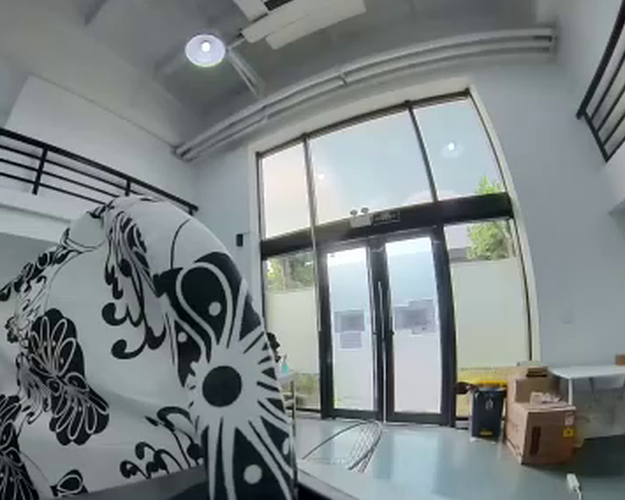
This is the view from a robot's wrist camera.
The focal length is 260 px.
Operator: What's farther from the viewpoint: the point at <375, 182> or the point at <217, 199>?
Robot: The point at <217, 199>.
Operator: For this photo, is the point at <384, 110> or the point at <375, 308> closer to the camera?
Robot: The point at <375, 308>.
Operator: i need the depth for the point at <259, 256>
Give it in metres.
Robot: 2.82 m.
